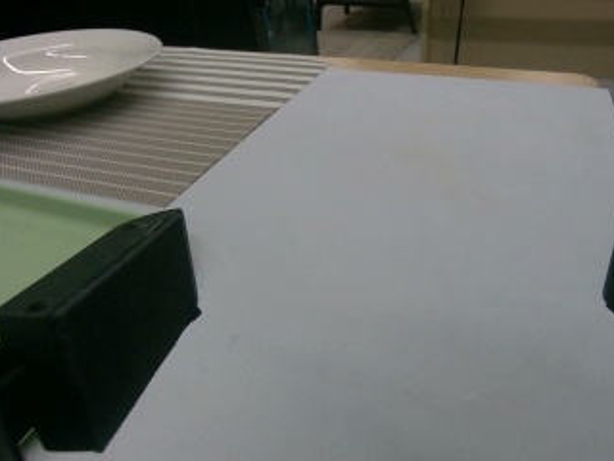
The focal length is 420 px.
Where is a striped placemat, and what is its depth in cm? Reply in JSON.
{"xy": [131, 148], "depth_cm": 31.2}
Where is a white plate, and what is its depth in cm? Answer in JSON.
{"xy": [35, 75], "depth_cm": 42.2}
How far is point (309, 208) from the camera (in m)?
0.248
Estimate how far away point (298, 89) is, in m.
0.399
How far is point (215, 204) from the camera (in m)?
0.254
